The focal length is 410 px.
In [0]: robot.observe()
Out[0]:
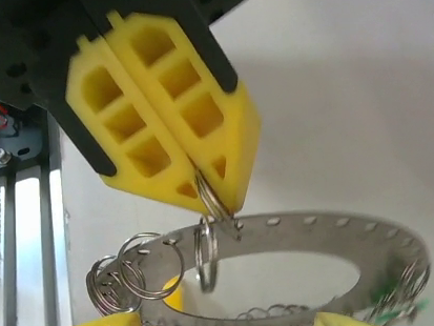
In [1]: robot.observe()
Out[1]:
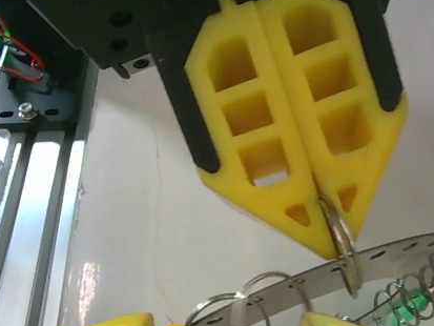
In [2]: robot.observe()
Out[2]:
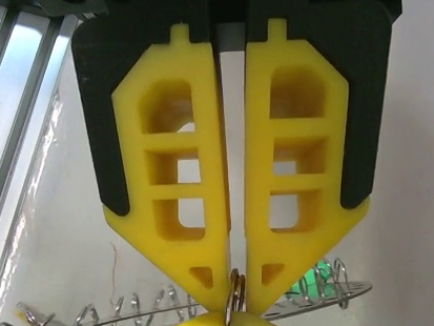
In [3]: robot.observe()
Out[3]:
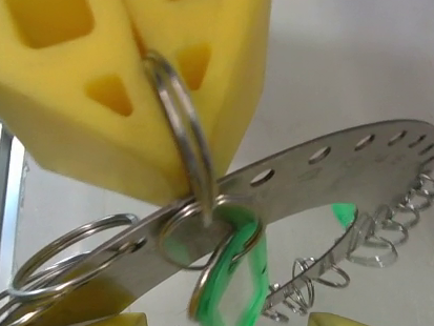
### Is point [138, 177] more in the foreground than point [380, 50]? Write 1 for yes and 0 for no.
1

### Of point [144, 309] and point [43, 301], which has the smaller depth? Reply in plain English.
Measured from the camera, the closer of point [144, 309] and point [43, 301] is point [43, 301].

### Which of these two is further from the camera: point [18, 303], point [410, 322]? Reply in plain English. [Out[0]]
Between point [18, 303] and point [410, 322], the object deeper in the scene is point [18, 303].

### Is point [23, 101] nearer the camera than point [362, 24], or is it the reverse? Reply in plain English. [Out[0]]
Between point [23, 101] and point [362, 24], the one more in the foreground is point [23, 101].

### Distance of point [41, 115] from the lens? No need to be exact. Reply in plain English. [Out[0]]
The depth of point [41, 115] is 37 cm.

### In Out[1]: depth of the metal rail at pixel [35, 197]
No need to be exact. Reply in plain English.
In camera coordinates, the metal rail at pixel [35, 197] has a depth of 29 cm.

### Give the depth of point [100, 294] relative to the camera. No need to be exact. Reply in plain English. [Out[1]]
The image puts point [100, 294] at a depth of 24 cm.

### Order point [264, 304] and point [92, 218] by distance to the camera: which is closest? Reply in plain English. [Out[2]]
Weighing point [264, 304] against point [92, 218] for camera distance, the nearer is point [264, 304].

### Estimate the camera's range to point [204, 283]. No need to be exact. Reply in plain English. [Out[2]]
From the look of it, point [204, 283] is 9 cm from the camera.

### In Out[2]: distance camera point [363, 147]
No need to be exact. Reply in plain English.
From the lens, point [363, 147] is about 8 cm away.

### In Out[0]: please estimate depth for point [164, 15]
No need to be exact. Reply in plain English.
The scene depth at point [164, 15] is 12 cm.

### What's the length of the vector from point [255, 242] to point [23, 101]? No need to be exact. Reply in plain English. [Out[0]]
distance from point [255, 242] to point [23, 101] is roughly 10 cm

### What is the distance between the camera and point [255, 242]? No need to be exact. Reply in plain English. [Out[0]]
Along the camera's viewing axis, point [255, 242] is 13 cm out.

